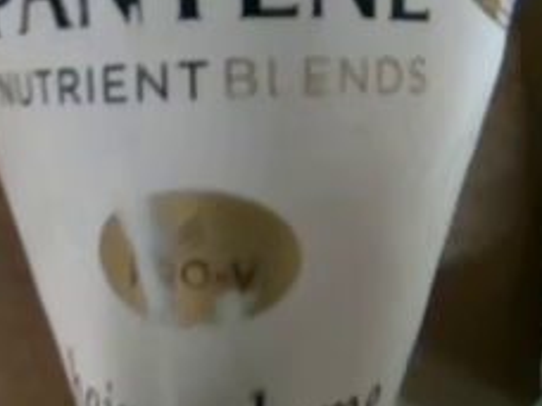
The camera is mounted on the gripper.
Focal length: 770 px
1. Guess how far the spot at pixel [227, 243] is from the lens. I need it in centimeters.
6.2 cm
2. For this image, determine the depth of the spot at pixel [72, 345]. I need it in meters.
0.069 m
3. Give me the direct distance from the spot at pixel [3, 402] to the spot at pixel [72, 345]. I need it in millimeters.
66 mm
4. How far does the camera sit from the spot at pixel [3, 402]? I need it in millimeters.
126 mm
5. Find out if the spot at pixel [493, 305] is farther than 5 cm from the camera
yes
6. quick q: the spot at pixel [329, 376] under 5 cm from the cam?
no
